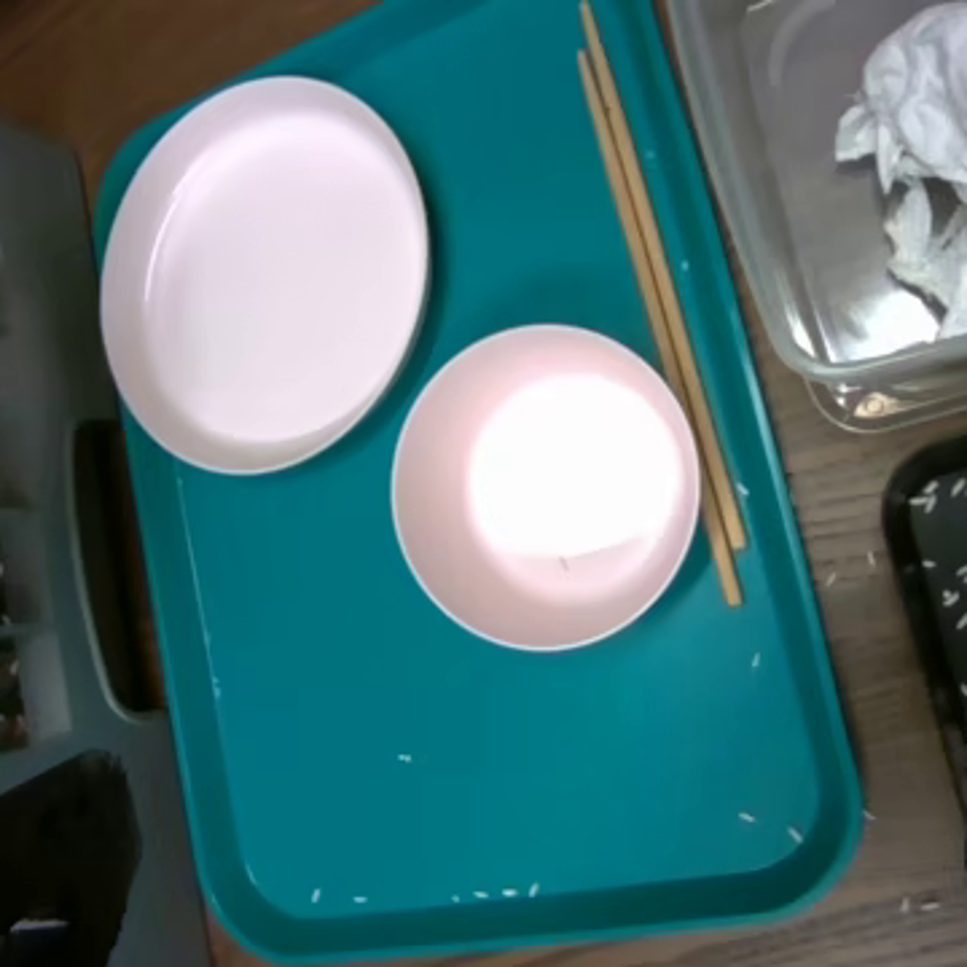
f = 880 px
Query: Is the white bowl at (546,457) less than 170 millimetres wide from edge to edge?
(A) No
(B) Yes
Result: (B) Yes
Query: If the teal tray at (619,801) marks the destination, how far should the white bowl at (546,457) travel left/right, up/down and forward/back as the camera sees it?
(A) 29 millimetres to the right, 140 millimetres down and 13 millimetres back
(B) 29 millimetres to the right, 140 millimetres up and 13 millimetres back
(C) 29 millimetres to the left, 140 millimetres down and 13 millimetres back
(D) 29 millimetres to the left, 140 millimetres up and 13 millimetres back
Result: (A) 29 millimetres to the right, 140 millimetres down and 13 millimetres back
